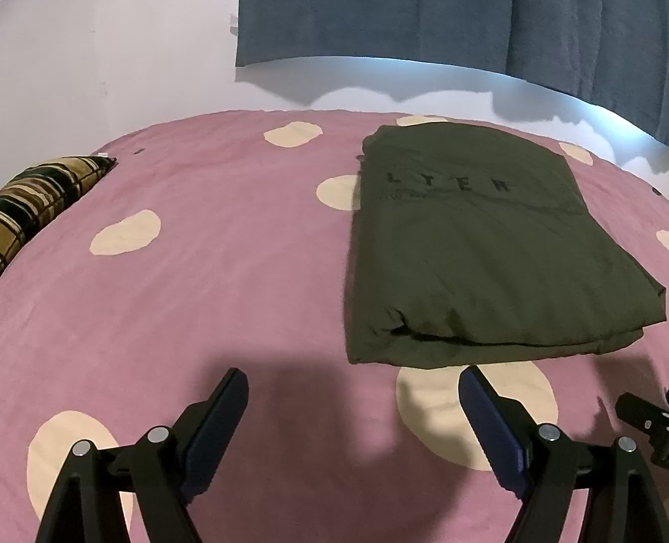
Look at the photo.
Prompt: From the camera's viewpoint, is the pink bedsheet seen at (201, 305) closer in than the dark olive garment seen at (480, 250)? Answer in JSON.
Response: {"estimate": false}

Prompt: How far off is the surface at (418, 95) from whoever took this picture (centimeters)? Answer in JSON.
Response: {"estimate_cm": 70.7}

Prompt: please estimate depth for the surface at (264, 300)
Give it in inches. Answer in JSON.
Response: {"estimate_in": 9.0}

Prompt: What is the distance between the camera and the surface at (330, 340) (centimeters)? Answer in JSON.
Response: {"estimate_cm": 20.3}

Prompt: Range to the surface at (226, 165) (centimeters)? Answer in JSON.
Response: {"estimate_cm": 41.9}

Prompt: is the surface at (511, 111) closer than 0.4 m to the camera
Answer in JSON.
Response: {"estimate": false}

